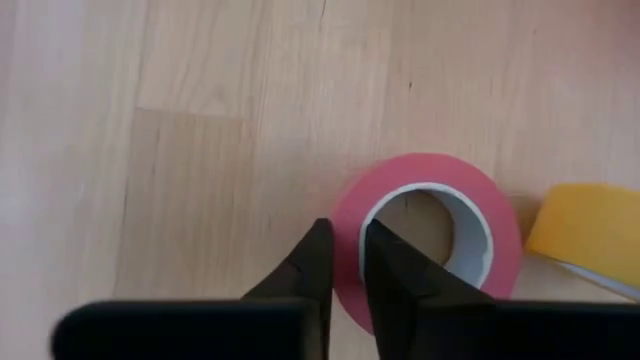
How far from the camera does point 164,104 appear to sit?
0.380 ft

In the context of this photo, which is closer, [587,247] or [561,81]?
[587,247]

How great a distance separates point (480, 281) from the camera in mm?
104

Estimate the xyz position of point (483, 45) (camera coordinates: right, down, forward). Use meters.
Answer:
(0.062, -0.051, 0.122)

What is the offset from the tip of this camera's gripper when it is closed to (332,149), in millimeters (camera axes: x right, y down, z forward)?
(-6, -30, 9)

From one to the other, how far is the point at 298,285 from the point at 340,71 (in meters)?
0.083

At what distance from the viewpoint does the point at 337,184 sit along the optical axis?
0.118 m

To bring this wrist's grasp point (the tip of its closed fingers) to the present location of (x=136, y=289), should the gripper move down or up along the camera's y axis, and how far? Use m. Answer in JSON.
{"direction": "down", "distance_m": 0.020}

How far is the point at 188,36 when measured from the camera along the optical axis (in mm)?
117

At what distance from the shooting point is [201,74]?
0.117 metres

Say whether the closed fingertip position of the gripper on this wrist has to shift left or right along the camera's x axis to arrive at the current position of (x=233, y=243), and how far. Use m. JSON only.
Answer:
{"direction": "left", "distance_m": 0.041}

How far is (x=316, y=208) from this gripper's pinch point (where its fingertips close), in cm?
1.6

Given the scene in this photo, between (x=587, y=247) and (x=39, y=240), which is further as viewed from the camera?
(x=39, y=240)

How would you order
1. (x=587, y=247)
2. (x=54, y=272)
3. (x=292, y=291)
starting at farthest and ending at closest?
(x=54, y=272)
(x=587, y=247)
(x=292, y=291)

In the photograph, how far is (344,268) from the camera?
98mm

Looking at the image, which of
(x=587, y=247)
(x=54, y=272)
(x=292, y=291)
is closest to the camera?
(x=292, y=291)

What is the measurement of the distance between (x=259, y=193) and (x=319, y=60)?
0.174 feet

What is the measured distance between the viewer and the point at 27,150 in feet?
0.371

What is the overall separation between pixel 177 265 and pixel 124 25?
0.288 feet

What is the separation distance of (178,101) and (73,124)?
0.123 ft

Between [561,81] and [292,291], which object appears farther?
[561,81]

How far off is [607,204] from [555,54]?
68mm

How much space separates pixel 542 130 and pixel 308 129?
8.9cm

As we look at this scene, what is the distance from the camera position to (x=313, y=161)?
0.118 meters

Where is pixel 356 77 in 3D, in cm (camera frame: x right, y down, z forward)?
(1.4, -3.8, 11.9)

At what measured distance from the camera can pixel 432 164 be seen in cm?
10.4

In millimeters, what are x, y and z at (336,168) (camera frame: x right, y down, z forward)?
(6, -4, 118)
